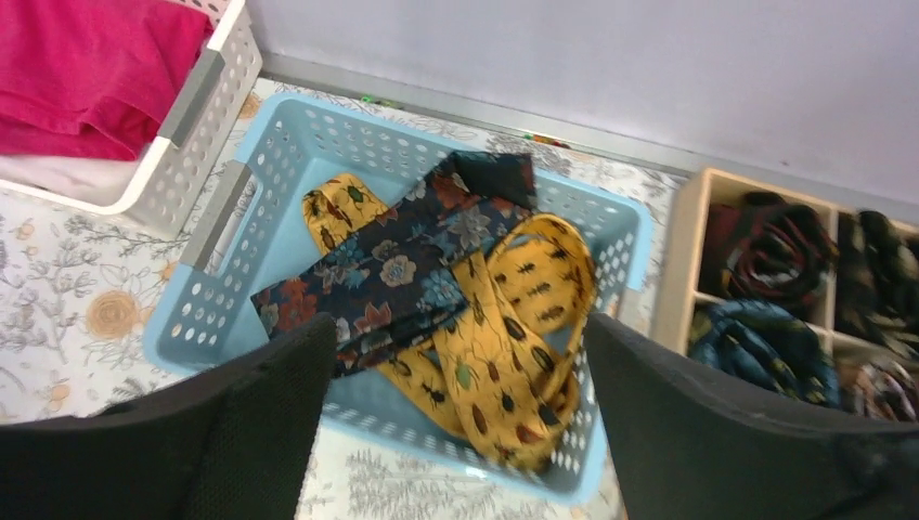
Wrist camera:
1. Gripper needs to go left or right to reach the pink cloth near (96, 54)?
left
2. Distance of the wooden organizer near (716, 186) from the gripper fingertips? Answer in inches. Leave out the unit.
13.3
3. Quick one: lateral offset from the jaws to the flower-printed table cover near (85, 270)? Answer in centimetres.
left 30.9
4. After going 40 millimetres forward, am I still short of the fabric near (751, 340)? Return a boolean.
true
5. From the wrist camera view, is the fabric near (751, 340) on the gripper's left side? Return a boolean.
false
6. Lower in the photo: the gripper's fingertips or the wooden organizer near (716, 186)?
the gripper's fingertips
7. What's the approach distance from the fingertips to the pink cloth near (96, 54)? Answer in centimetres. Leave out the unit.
28.6
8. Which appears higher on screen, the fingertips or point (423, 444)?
the fingertips
